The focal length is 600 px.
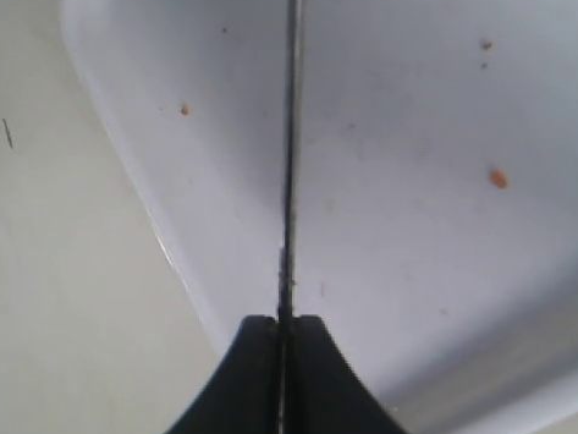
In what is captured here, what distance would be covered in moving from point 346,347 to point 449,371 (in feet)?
0.091

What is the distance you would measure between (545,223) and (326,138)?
0.186ft

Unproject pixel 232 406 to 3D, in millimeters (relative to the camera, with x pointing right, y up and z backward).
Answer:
(-8, -26, -84)

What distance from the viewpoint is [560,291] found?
12.4 cm

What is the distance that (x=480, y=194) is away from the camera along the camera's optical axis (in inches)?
5.20

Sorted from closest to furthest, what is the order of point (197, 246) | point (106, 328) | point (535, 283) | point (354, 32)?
point (535, 283), point (354, 32), point (197, 246), point (106, 328)

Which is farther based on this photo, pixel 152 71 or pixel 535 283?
pixel 152 71

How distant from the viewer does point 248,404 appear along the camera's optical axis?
0.084 m

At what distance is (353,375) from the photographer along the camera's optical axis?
0.093 metres

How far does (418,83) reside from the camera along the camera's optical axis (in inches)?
5.46

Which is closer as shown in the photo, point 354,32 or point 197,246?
point 354,32

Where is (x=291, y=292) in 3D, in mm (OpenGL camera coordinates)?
(1, -21, -165)

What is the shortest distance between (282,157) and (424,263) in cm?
4.9

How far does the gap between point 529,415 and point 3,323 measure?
0.222 m

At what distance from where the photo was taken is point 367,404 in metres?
0.085

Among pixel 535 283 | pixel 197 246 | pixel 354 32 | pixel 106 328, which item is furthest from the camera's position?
pixel 106 328

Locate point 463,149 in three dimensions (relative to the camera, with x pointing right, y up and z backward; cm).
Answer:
(3.9, 1.5, -13.3)

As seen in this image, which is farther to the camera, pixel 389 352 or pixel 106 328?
pixel 106 328

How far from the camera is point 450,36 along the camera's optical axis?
13.3 centimetres

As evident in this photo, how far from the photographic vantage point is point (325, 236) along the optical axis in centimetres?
15.8

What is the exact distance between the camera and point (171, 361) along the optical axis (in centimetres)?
19.7

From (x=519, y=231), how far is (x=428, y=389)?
4.3cm
